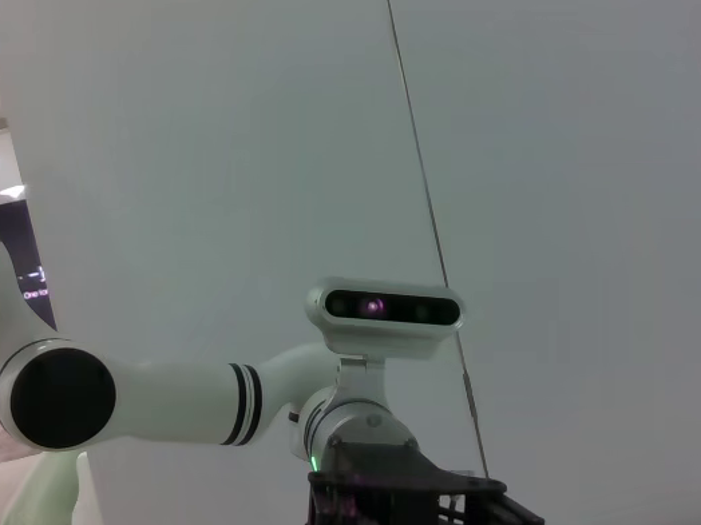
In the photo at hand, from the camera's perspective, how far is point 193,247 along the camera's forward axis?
2.647 ft

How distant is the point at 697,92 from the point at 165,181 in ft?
1.74

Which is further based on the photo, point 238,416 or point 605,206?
point 605,206

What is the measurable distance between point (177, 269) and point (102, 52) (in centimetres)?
22.6

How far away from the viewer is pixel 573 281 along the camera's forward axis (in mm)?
812

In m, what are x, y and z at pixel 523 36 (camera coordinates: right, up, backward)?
(0.171, 0.224, -0.808)

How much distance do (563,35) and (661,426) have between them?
0.40 m

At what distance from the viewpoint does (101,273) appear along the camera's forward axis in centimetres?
80.3

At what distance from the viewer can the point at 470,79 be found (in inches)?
31.95

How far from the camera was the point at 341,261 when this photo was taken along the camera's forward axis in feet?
2.67

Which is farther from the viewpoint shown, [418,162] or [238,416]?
[418,162]

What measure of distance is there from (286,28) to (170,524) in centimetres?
50.5

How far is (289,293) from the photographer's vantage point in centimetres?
81.1

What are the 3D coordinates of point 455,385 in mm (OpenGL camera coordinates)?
(104, -123, -810)

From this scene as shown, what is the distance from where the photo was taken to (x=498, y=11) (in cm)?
80.8

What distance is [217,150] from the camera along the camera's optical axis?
80.7 centimetres

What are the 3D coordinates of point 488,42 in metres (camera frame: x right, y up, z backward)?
(0.137, 0.219, -0.810)

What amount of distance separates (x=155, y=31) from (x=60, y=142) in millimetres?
145

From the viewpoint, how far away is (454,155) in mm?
813

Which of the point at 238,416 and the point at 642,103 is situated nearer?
the point at 238,416

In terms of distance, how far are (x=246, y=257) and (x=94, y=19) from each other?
0.28 m
